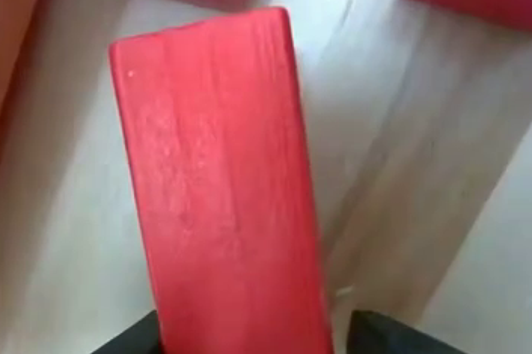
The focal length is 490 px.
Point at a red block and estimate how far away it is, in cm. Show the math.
Position in the image: (222, 198)
Endpoints: (137, 217), (313, 190)
Size in pixels = √((313 − 137)² + (217 − 190)²) = 178 px
Physical size ≈ 2.9 cm
Depth = focal length × physical size / size in pixels = 490 × 2.9 / 178 = 8.0 cm
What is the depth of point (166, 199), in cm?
8.1
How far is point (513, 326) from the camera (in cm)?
10.6
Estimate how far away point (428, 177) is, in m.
0.103
